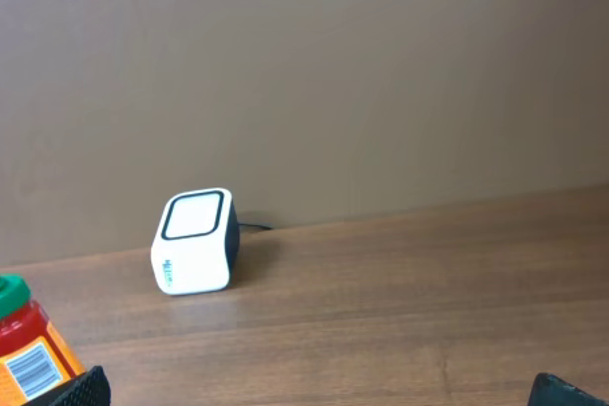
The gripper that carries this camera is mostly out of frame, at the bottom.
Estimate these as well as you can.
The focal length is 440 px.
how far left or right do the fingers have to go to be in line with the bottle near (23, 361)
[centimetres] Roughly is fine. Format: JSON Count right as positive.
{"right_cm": -18}
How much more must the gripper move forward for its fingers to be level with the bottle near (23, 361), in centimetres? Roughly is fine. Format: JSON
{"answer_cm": 13}
